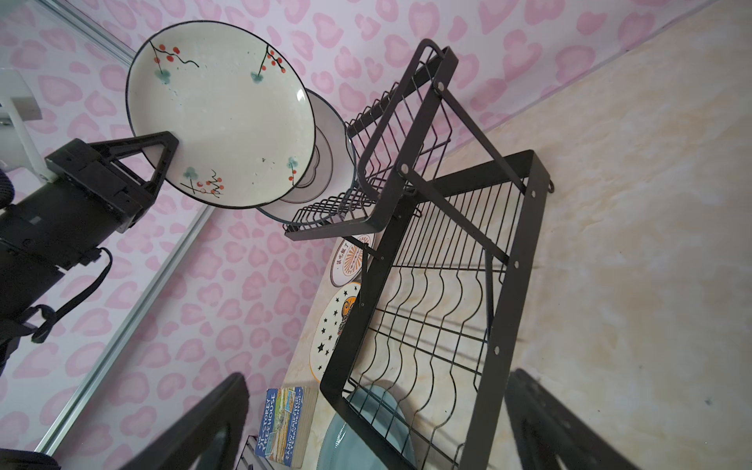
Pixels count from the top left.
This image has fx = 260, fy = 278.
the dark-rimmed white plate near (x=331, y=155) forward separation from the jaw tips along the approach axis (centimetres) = 39.5
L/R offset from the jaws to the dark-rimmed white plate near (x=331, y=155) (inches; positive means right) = -2.6
